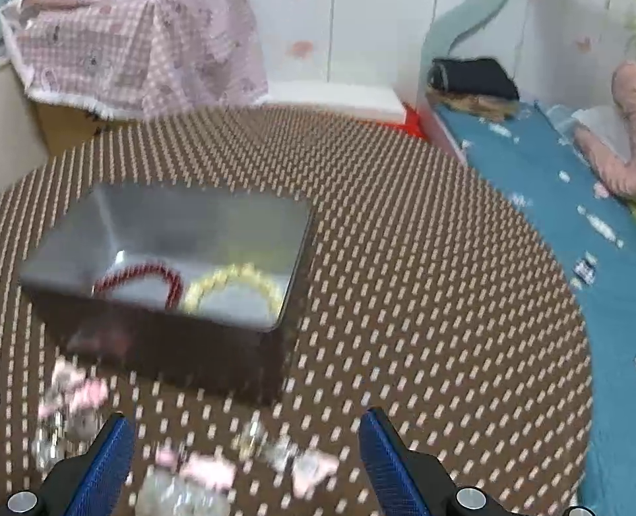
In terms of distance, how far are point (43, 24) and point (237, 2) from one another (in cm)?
66.9

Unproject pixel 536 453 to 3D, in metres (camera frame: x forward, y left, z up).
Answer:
(0.191, -0.131, -0.103)

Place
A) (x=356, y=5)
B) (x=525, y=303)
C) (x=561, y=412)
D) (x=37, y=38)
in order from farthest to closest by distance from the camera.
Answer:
(x=356, y=5)
(x=37, y=38)
(x=525, y=303)
(x=561, y=412)

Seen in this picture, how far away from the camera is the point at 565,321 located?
271 millimetres

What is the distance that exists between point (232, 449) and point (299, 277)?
0.092 metres

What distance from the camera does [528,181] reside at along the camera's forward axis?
41.71 inches

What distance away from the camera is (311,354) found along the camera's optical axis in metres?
0.231

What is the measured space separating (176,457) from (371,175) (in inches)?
12.02

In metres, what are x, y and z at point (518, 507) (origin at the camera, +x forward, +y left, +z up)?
(0.167, -0.113, -0.122)

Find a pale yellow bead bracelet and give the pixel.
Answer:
(233, 288)

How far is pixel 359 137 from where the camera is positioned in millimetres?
456

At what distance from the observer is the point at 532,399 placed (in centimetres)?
21.8

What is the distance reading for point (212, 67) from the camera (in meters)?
1.103

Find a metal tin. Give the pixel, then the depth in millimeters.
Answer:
(156, 336), 175 millimeters

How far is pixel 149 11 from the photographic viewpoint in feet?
2.545

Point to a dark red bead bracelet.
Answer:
(136, 281)

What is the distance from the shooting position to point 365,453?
0.355ft

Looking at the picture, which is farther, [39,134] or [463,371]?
[39,134]

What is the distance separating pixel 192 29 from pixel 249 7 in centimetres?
47.8

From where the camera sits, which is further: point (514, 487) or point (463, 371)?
point (463, 371)
